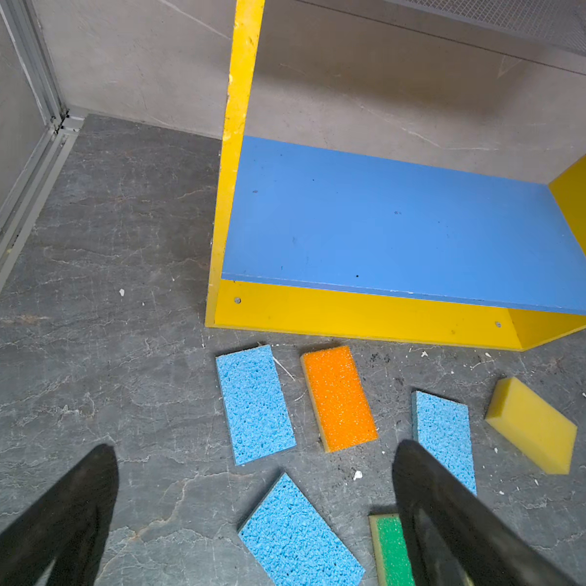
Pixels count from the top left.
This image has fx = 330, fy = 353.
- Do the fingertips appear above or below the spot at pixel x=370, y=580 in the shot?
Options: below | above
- above
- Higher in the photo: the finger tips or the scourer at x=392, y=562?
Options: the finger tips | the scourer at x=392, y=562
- the finger tips
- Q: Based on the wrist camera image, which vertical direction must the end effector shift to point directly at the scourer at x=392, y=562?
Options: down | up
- down
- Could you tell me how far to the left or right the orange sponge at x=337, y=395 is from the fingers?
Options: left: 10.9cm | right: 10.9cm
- right: 10.9cm
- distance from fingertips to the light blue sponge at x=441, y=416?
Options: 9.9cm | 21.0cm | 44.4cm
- 44.4cm
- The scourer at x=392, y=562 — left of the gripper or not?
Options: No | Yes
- No
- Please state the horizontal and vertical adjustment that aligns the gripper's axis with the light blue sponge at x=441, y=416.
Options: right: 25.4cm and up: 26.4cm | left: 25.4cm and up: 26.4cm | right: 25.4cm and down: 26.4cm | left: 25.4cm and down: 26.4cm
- right: 25.4cm and down: 26.4cm
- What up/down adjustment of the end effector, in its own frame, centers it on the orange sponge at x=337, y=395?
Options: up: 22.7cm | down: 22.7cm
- down: 22.7cm
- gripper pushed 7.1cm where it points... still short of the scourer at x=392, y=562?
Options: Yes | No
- Yes
